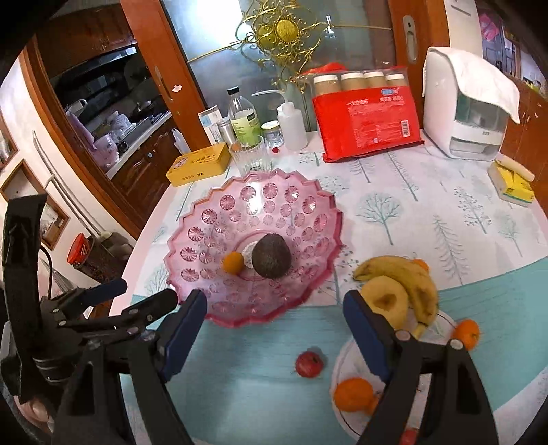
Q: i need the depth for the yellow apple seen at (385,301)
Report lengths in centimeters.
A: 20.4
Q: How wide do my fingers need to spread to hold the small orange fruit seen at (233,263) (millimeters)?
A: 35
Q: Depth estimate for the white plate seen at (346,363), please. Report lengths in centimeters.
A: 21.7
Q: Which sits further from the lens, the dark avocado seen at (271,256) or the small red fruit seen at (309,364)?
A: dark avocado
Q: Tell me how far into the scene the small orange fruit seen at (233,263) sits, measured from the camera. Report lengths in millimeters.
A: 320
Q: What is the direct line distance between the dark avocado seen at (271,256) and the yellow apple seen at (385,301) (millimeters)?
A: 155
